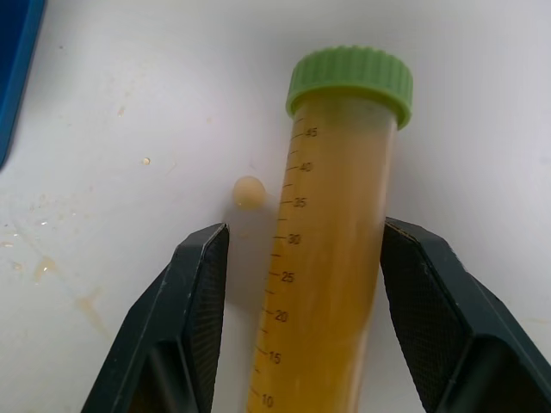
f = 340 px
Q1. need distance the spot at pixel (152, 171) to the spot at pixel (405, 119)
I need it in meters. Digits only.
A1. 0.079

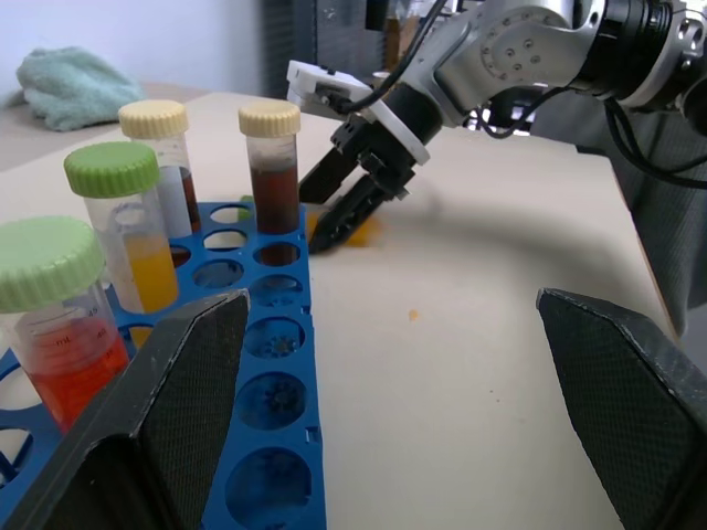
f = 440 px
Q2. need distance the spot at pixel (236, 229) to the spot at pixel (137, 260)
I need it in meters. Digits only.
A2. 0.092

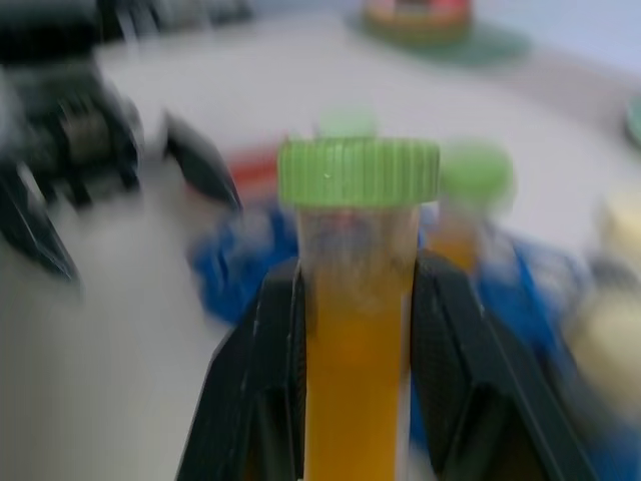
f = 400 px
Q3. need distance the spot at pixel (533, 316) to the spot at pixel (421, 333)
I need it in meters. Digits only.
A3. 0.147

